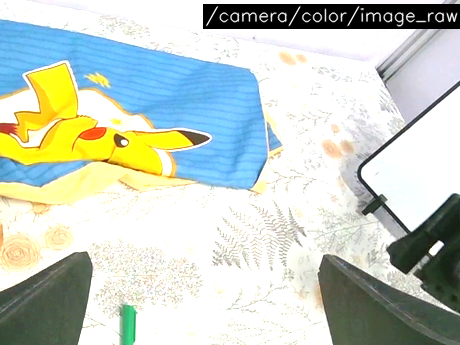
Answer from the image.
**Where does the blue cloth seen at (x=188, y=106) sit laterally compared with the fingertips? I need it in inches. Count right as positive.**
-1.2

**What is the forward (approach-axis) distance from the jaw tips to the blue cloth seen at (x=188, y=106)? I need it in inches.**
14.7

